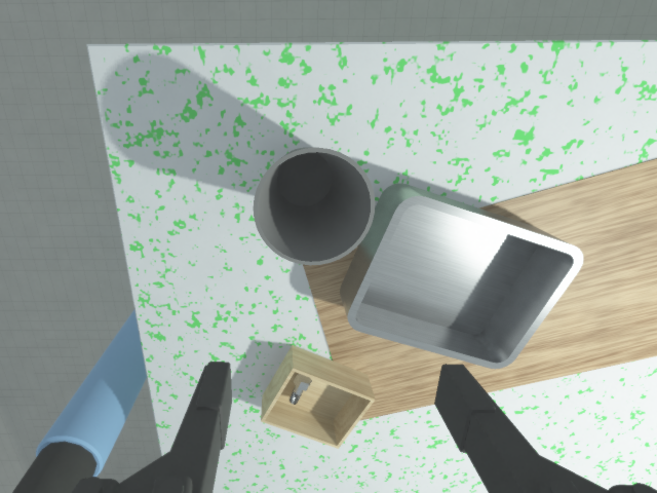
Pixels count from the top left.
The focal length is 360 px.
* **the bin seen at [454, 277] lateral side relative to the gripper:** Right
* **fingertips nearer the point at [654, 154] or the cup:** The cup
* **closer object to fingertips the point at [237, 72] vs the point at [546, 259]:** The point at [237, 72]
* **Image up/down needed from the gripper axis for the bolt:** Down
* **end effector approach distance the bin seen at [454, 277]:** 27.3 cm
* **in-hand camera vertical offset from the gripper's centerline to the tray seen at [320, 402]:** 27.4 cm down
